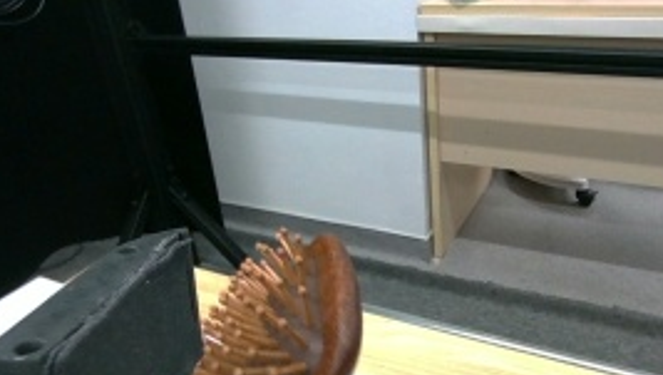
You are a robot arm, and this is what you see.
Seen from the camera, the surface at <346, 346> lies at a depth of 0.5 feet.
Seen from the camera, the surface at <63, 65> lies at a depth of 4.9 feet.
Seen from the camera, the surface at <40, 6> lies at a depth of 4.7 feet.
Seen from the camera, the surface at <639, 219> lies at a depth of 5.5 feet.
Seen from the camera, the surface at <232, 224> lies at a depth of 6.3 feet.
